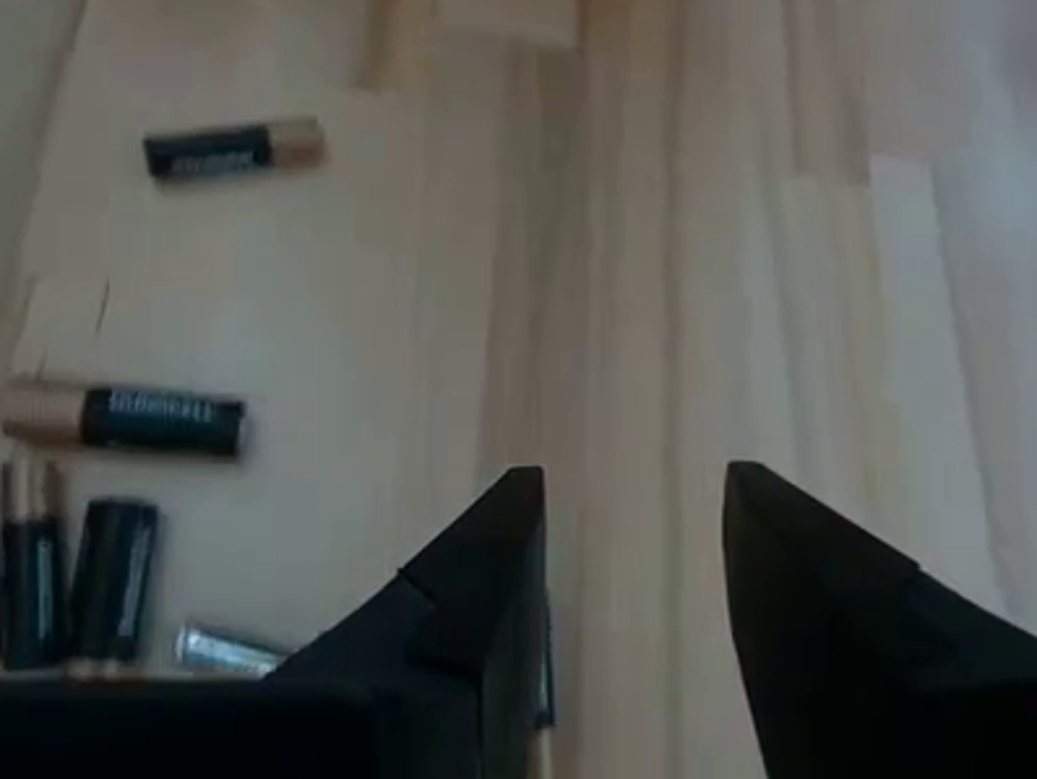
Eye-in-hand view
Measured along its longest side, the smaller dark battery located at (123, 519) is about 0.03 m.
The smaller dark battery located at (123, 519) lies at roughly 0.17 m from the camera.
